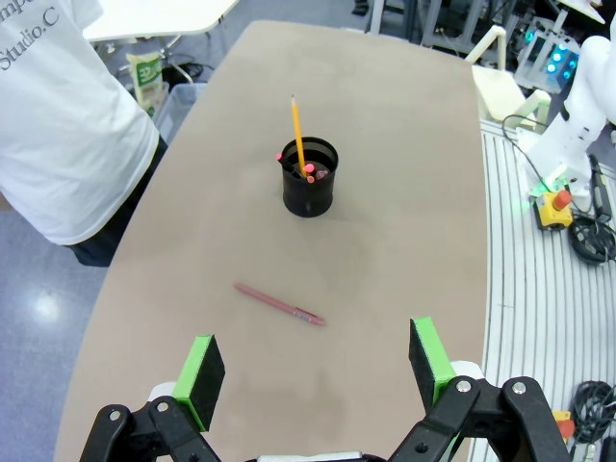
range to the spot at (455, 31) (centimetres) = 213.7
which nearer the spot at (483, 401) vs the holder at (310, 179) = spot at (483, 401)
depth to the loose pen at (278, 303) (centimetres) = 49.1
